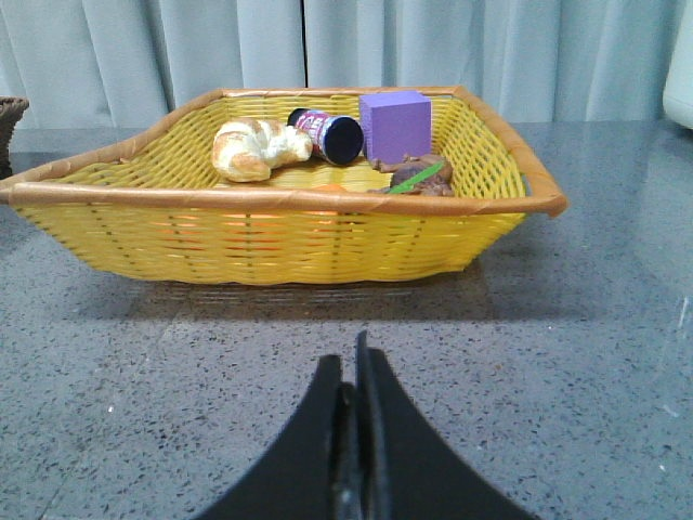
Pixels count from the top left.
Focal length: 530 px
Input: A tray lid slides in from the camera's right side. Which is hidden first: the purple block at 395,118 or the croissant?
Output: The purple block
Input: To grab the croissant from the side while staying clear of the purple block at 395,118, approach from its right or left side, camera's view?
Output: Left
